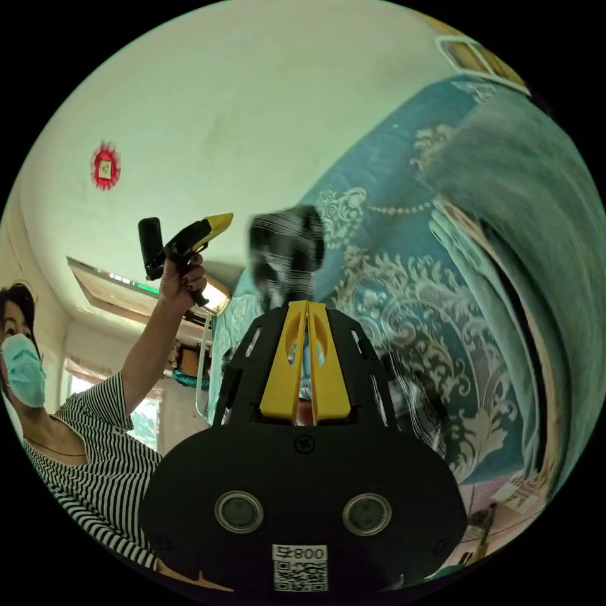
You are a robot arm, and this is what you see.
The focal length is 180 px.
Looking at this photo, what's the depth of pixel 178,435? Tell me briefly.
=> Pixel 178,435 is at a depth of 208.4 cm.
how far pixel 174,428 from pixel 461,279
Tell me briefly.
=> Pixel 174,428 and pixel 461,279 are 368.6 cm apart.
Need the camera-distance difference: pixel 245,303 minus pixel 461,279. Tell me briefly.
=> Depth-wise, pixel 245,303 exceeds pixel 461,279 by 66.9 cm.
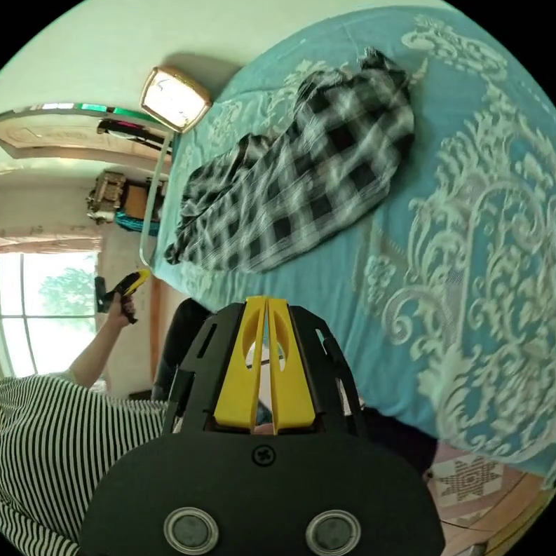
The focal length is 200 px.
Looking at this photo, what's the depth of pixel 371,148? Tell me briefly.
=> Pixel 371,148 is at a depth of 20.5 cm.
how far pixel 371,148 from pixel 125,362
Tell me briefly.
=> Pixel 371,148 and pixel 125,362 are 378.4 cm apart.
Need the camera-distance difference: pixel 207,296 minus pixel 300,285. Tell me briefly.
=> Depth-wise, pixel 207,296 exceeds pixel 300,285 by 18.9 cm.
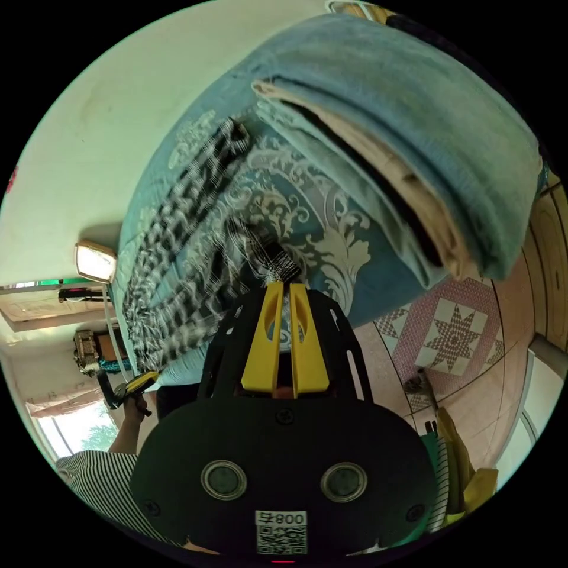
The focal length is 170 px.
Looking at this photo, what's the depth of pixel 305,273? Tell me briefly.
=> Pixel 305,273 is at a depth of 20.1 cm.
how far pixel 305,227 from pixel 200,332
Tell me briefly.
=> Pixel 305,227 and pixel 200,332 are 27.2 cm apart.
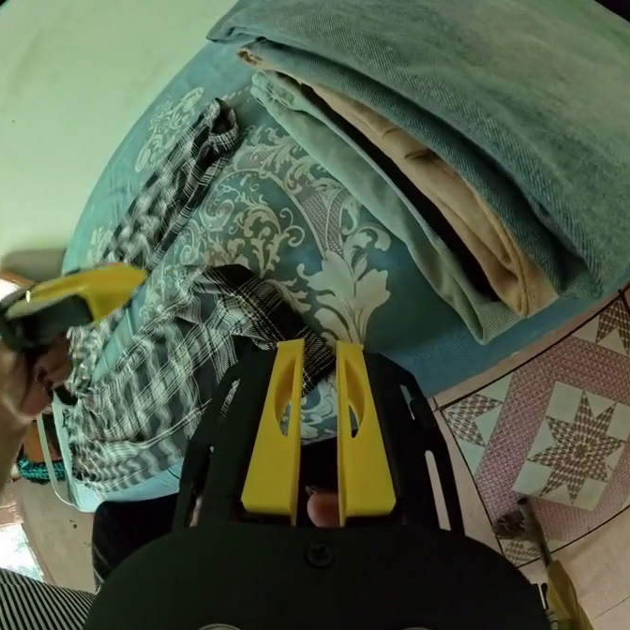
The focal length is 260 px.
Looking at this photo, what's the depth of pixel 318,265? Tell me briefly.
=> Pixel 318,265 is at a depth of 20.5 cm.
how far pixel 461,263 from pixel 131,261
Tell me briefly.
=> Pixel 461,263 and pixel 131,261 are 46.2 cm apart.
